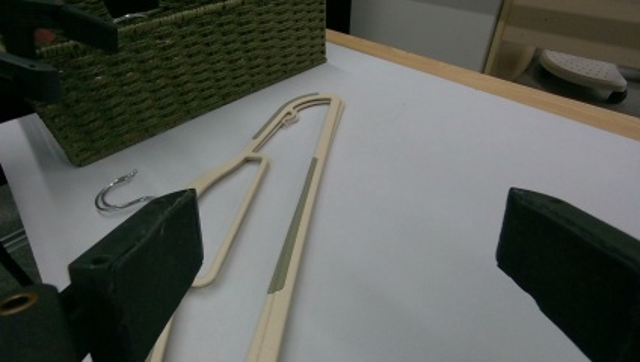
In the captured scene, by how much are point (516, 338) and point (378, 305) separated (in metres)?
0.086

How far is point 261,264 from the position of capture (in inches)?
9.88

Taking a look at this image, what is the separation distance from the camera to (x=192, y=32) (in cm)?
36.7

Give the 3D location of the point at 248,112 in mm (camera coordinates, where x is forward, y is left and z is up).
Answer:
(422, 91, 88)

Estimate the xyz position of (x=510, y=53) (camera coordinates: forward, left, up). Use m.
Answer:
(1.471, -0.865, 0.575)

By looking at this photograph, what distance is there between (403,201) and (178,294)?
24.0 centimetres

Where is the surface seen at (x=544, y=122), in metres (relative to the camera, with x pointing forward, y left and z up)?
(0.367, -0.253, 0.065)

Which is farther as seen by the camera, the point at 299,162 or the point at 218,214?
the point at 299,162

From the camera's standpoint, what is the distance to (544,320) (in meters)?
0.208

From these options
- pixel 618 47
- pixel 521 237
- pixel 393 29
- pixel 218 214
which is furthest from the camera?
pixel 393 29

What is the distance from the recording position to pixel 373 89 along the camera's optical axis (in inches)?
17.68

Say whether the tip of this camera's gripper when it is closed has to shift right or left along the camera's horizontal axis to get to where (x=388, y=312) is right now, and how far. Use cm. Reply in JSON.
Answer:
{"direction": "right", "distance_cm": 3.7}

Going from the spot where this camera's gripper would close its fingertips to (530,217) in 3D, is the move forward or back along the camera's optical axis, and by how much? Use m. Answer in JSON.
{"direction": "back", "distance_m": 0.031}

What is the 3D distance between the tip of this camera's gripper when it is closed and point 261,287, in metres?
0.151

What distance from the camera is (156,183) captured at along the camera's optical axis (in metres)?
0.328

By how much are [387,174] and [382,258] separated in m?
0.098

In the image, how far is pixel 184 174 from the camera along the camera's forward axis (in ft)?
1.104

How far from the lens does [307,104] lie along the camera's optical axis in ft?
1.384

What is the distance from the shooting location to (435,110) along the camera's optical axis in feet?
1.315

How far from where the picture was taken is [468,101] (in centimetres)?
41.2

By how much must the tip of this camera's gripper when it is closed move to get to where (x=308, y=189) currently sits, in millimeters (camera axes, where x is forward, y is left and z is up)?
(192, 19, -1)

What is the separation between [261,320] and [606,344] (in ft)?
0.614

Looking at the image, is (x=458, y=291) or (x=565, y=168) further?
(x=565, y=168)

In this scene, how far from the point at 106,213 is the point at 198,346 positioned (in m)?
0.170

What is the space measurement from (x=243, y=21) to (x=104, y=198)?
0.839ft

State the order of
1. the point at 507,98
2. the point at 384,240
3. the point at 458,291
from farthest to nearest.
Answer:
the point at 507,98
the point at 384,240
the point at 458,291
